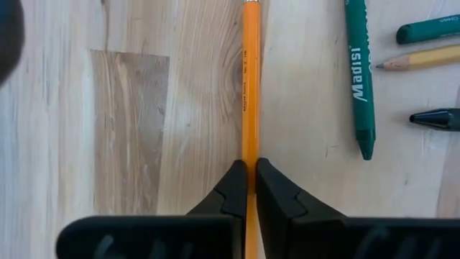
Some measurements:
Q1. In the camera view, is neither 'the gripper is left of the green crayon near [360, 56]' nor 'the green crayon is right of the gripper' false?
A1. yes

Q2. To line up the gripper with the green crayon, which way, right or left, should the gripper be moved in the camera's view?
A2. right

